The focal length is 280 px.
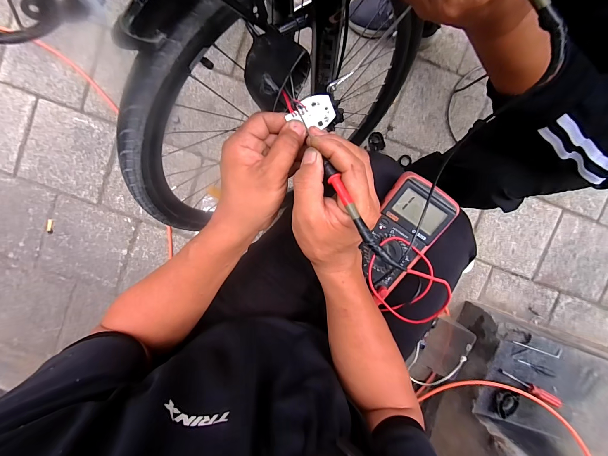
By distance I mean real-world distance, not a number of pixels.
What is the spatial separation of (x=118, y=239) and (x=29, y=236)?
25.8 cm

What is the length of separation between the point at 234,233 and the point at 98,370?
0.17 m

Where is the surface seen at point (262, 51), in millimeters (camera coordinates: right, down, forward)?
(-41, -175, 283)

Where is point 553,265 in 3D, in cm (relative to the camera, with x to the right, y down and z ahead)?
(79.0, 11.8, 90.3)

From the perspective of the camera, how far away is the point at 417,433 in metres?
0.32

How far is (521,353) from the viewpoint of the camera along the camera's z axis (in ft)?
2.49

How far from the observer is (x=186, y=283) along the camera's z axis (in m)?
0.33

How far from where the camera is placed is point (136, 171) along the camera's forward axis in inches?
15.76

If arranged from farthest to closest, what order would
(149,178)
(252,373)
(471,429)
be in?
1. (471,429)
2. (149,178)
3. (252,373)

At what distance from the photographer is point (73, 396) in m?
0.21

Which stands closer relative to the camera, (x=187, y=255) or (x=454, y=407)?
(x=187, y=255)

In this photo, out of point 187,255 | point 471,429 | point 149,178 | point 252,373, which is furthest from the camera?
point 471,429

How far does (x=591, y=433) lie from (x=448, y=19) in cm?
109.2

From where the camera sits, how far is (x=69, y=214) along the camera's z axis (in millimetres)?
851

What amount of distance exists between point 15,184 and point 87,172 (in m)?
0.21

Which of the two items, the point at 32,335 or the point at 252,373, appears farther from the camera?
the point at 32,335

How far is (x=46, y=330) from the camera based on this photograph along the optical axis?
2.841ft

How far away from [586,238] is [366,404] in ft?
3.26

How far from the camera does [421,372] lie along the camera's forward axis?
0.92 meters

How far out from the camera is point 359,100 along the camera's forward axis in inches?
33.60

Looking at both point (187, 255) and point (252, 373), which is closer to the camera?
point (252, 373)

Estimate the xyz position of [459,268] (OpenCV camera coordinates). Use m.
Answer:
(0.233, 0.060, 0.427)

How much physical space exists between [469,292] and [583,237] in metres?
0.39
